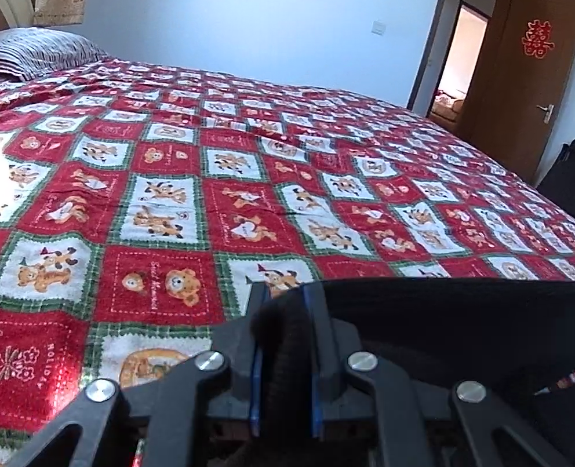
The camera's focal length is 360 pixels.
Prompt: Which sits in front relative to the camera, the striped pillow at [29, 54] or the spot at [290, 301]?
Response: The spot at [290, 301] is in front.

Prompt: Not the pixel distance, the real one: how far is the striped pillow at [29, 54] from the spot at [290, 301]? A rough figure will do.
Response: Roughly 106 cm.

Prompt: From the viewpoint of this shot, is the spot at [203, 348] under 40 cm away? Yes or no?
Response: Yes.

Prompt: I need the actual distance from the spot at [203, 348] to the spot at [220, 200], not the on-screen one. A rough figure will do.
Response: 22 cm

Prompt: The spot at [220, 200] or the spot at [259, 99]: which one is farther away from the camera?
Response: I think the spot at [259, 99].

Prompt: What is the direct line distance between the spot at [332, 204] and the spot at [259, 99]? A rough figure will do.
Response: ~58 cm

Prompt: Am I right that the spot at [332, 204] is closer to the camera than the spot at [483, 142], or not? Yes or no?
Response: Yes.

